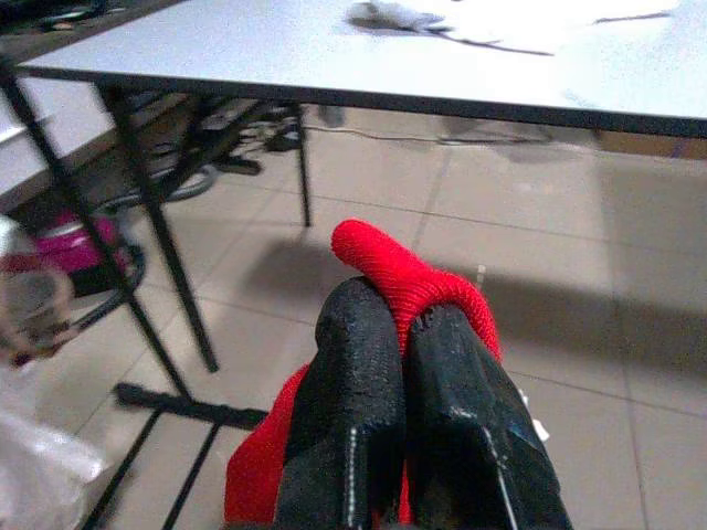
In this image, which is closer: point column 467, row 362 or point column 108, row 423? Reply in plain English. Answer: Point column 467, row 362 is closer.
Checking: how far is point column 180, row 394 from my camera right now? (Unit: inches) Reply in plain English. Answer: Estimated at 34.4 in.
Which has the lower depth value, point column 539, row 42 or point column 398, row 505? Reply in plain English. Answer: I'd say point column 398, row 505.
Checking: how far is point column 660, row 374 from my camera right now? (Unit: inches) Reply in plain English. Answer: 36.9 in.
At what distance from the camera does point column 48, row 74 appear? (Unit: inches) Reply in plain English. Answer: The depth is 20.9 in.
Roughly how far is point column 48, row 74 from point column 108, row 423 in the actual scene? (Unit: inches) Reply in plain English. Answer: About 25.4 in apart.
How far does point column 539, row 42 sit from point column 180, row 394? (Unit: inches) Reply in plain English. Answer: It's about 32.9 in.
